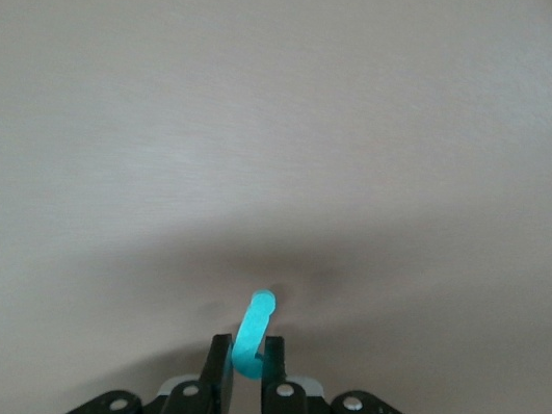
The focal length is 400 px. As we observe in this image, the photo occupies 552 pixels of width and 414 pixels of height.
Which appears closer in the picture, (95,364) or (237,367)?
(237,367)

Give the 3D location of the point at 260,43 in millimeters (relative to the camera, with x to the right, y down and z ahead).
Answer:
(-7, -75, 184)

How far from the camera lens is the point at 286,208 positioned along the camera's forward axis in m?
0.18

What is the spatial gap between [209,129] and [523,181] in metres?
0.15

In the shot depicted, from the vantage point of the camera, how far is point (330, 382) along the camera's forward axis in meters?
0.19

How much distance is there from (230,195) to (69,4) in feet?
0.36

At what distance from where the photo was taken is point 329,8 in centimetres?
18.7

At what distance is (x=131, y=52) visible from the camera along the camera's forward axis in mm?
178

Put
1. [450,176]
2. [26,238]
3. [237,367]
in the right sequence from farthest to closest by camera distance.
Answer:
[450,176] → [26,238] → [237,367]

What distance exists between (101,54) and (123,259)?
9.1 centimetres

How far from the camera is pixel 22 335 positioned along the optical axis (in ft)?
0.56

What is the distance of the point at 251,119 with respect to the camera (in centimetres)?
18.3

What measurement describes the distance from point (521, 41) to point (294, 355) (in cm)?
18.7

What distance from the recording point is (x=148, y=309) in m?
0.18

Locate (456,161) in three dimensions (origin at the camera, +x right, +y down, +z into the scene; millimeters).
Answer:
(87, -22, 193)

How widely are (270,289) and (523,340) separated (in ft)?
0.41

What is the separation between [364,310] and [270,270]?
48 millimetres

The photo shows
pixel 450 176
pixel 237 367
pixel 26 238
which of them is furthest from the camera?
pixel 450 176

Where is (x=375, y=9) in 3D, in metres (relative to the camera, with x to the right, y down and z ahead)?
(0.047, -0.093, 0.190)

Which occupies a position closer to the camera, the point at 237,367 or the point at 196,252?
the point at 237,367

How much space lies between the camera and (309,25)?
0.19 meters

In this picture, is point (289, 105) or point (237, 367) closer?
point (237, 367)

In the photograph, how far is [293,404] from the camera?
110mm
